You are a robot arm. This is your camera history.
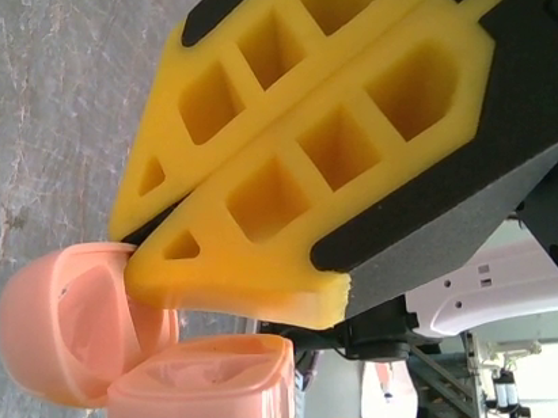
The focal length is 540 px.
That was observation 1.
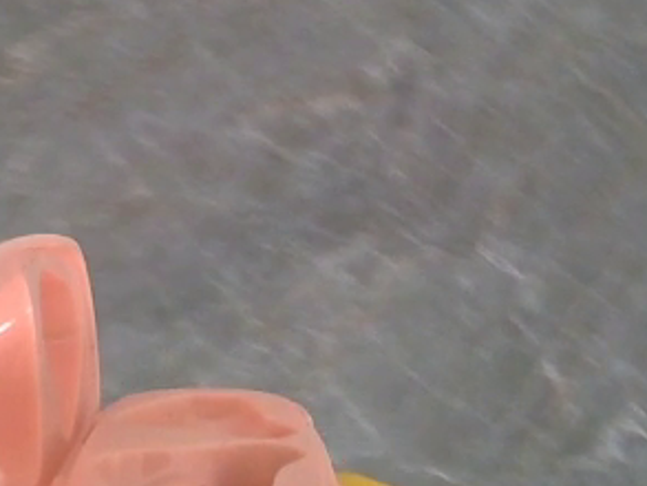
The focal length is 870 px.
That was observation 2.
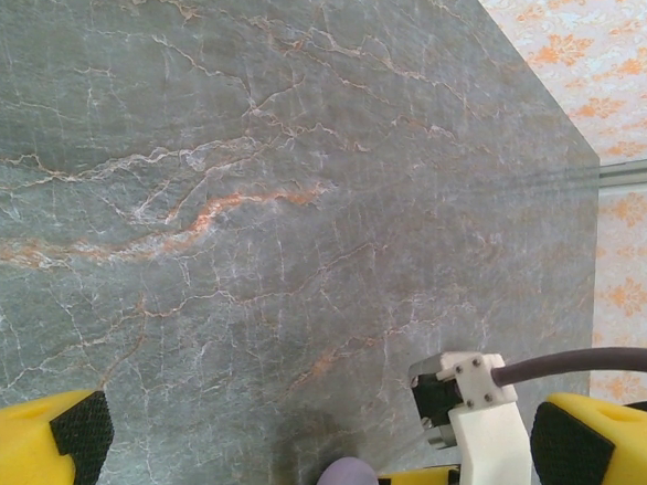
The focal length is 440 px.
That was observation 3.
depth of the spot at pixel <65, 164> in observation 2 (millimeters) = 293
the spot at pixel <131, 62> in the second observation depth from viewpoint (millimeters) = 312
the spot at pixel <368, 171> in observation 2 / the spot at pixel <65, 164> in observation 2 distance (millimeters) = 109
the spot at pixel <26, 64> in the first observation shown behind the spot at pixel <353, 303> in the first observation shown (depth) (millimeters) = 196
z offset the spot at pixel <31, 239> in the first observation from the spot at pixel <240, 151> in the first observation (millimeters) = 180
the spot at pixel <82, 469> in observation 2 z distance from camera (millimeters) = 64
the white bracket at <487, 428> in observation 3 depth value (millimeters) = 188
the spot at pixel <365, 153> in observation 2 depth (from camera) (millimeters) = 323
